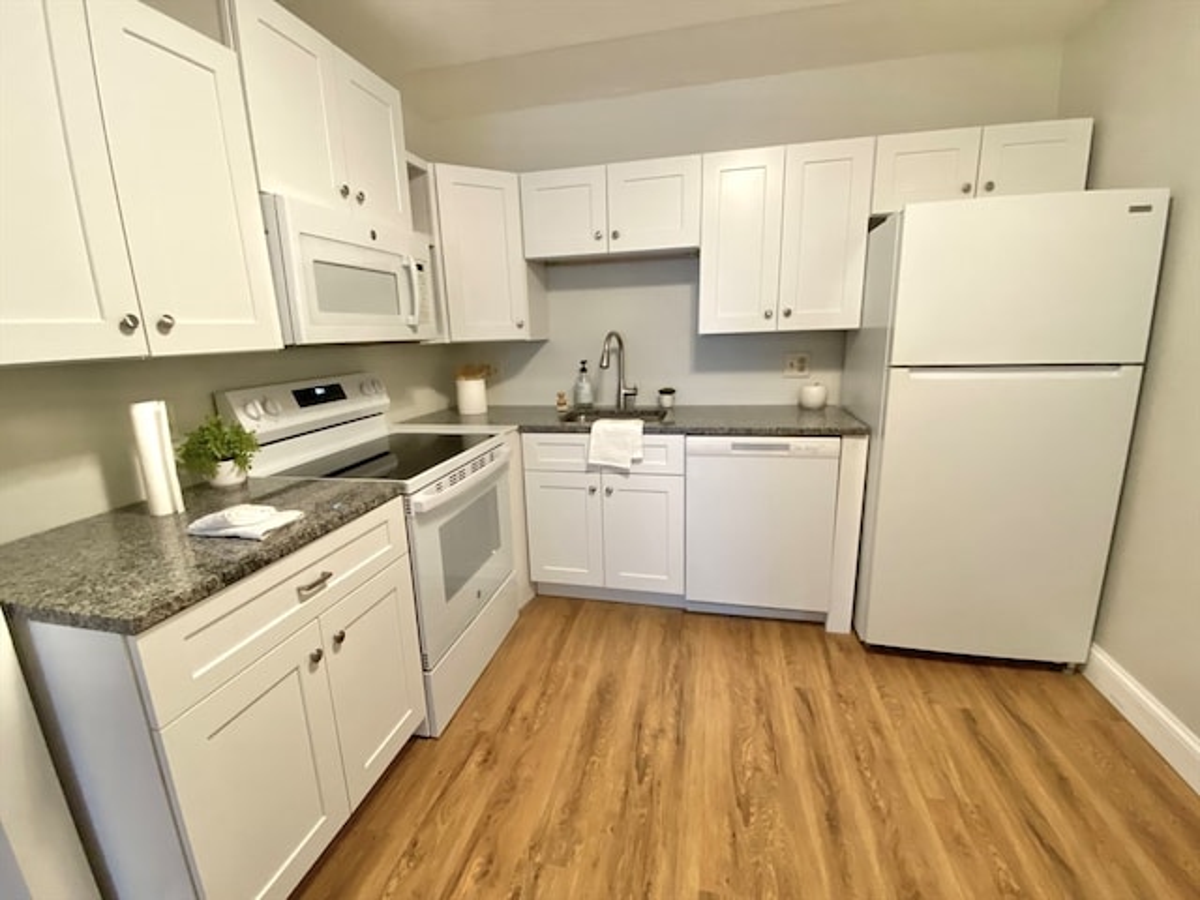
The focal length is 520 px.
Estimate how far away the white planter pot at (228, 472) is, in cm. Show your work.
Edge pixels: (212, 474), (247, 474)
True size ≈ 10.4 cm
Apparent size = 247 - 212 = 35 px
Depth = focal length * true size / apparent size = 520 * 10.4 / 35 = 154.5 cm
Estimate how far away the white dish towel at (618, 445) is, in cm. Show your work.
Edge pixels: (587, 445), (643, 445)
True size ≈ 24.8 cm
Apparent size = 643 - 587 = 56 px
Depth = focal length * true size / apparent size = 520 * 24.8 / 56 = 230.3 cm
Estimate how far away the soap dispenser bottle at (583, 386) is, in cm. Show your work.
Edge pixels: (584, 359), (583, 408)
True size ≈ 26.1 cm
Apparent size = sqrt((584 - 583)^2 + (408 - 359)^2) = 49 px
Depth = focal length * true size / apparent size = 520 * 26.1 / 49 = 277.0 cm
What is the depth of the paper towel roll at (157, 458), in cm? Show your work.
Edge pixels: (145, 401), (166, 516)
True size ≈ 29.1 cm
Apparent size = sqrt((166 - 145)^2 + (516 - 401)^2) = 117 px
Depth = focal length * true size / apparent size = 520 * 29.1 / 117 = 129.3 cm
